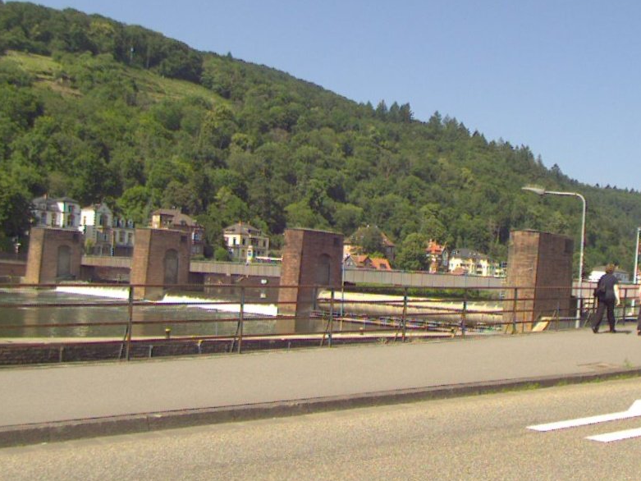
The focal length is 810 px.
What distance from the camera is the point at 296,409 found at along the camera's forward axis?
29.3 feet

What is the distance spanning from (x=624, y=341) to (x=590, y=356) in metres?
2.74

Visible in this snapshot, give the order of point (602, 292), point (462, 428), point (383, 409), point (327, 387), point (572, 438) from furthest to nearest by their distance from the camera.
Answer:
1. point (602, 292)
2. point (327, 387)
3. point (383, 409)
4. point (462, 428)
5. point (572, 438)

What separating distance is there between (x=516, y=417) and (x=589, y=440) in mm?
1245

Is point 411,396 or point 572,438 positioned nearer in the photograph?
point 572,438

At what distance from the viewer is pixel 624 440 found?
25.0 feet

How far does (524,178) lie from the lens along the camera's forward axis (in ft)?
77.0

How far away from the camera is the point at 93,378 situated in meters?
9.31

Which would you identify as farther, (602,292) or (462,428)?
(602,292)

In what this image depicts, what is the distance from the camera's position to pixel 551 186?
906 inches

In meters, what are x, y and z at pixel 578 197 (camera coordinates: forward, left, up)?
(22.56, -7.15, 1.14)

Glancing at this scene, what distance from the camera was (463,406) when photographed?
939cm

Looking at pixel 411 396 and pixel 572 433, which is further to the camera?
pixel 411 396

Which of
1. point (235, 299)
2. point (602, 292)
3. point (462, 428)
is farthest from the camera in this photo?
point (602, 292)

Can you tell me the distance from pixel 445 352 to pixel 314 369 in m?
3.36

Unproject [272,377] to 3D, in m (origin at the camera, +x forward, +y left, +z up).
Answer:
(10.11, 0.61, -1.66)

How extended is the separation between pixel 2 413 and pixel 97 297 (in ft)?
12.6

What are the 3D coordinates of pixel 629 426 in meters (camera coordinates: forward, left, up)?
(8.41, -3.24, -1.88)

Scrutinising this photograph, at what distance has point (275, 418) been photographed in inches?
329

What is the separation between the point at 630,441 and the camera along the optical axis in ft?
25.0

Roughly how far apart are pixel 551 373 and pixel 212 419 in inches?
245

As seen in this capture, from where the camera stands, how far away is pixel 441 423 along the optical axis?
8.26 metres

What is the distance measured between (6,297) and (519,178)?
16412 mm
